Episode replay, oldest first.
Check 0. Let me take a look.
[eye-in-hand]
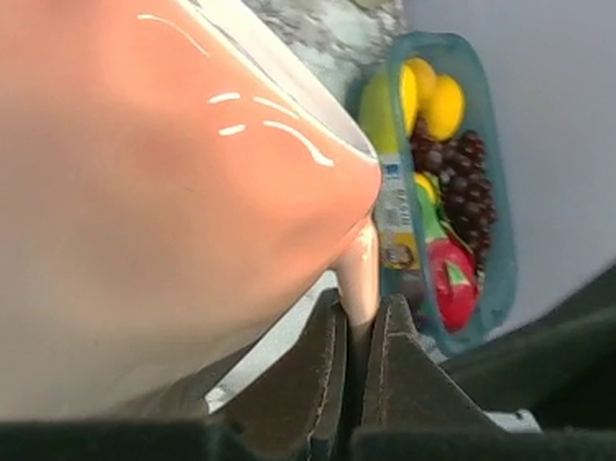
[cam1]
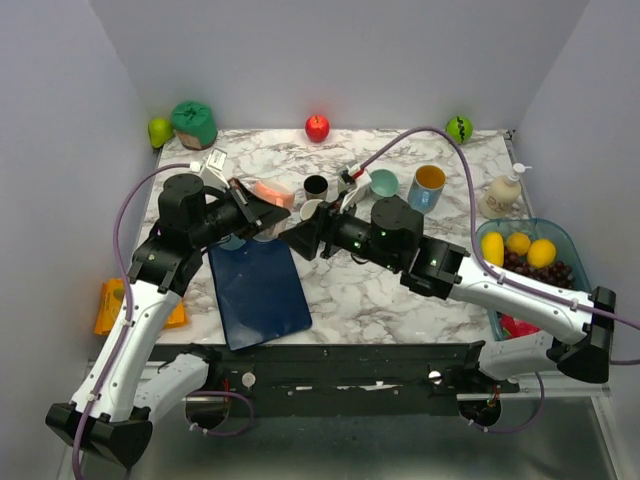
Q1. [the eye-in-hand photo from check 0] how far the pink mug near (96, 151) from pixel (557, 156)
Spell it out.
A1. Thirty-one inches.

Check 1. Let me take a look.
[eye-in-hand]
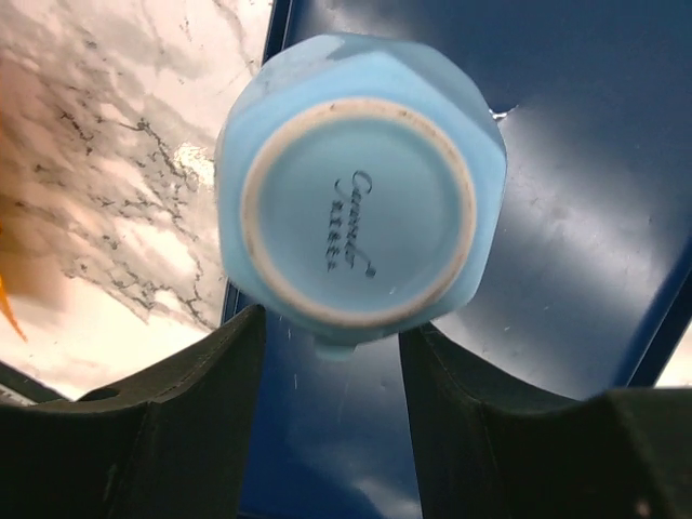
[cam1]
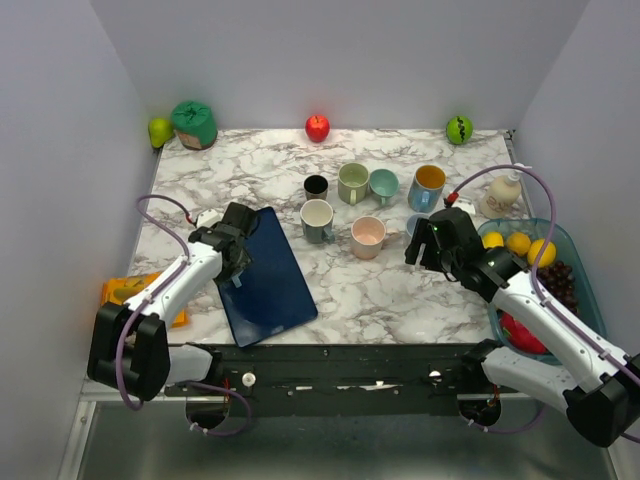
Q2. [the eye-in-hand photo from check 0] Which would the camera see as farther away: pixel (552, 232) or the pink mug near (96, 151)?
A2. Pixel (552, 232).

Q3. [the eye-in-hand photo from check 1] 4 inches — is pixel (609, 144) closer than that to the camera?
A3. No.

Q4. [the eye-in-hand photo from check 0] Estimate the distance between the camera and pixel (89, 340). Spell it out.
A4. Four inches.

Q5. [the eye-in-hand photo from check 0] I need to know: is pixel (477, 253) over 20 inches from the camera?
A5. Yes.

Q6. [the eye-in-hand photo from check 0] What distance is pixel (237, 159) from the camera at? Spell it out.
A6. Four inches.

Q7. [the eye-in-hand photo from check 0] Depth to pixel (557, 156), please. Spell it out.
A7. Thirty-one inches.

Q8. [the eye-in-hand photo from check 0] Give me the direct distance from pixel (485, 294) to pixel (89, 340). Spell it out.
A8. Thirty-one inches.

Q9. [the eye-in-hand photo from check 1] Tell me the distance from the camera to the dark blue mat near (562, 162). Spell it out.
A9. Seven inches.

